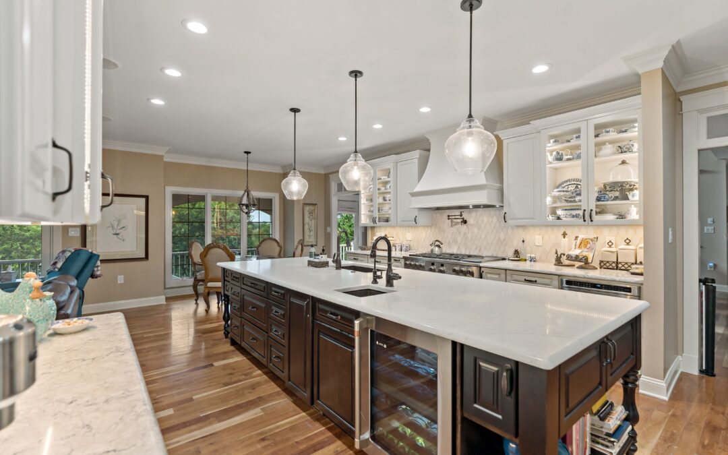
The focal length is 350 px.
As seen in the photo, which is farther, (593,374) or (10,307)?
(593,374)

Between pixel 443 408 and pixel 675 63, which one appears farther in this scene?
pixel 675 63

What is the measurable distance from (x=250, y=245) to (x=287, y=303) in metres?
5.04

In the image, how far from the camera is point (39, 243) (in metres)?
5.09

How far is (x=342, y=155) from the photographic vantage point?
6.63 meters

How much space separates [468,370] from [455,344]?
106 mm

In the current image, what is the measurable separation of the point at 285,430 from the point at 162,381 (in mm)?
1390

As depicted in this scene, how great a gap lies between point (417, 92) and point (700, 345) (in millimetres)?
3404

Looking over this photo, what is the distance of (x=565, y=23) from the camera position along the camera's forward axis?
2.33m

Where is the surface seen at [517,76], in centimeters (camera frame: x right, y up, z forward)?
(135, 133, 313)

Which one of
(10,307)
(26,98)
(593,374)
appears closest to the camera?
(26,98)

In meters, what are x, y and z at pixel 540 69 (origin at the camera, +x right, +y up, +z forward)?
(1.49, 1.33, 2.98)

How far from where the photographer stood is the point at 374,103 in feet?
12.6

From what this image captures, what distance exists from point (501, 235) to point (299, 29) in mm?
3427

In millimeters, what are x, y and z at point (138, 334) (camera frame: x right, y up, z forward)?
(-2716, -1283, 4270)

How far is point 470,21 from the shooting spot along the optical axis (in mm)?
2078

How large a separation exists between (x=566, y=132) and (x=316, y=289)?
10.4 ft

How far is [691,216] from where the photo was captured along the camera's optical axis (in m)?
3.11

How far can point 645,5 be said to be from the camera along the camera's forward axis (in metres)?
2.14

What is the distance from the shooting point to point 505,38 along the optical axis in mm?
2502

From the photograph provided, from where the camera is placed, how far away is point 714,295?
120 inches

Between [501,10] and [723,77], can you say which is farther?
[723,77]

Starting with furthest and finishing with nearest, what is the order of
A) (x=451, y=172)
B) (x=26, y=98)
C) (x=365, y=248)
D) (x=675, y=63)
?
1. (x=365, y=248)
2. (x=451, y=172)
3. (x=675, y=63)
4. (x=26, y=98)
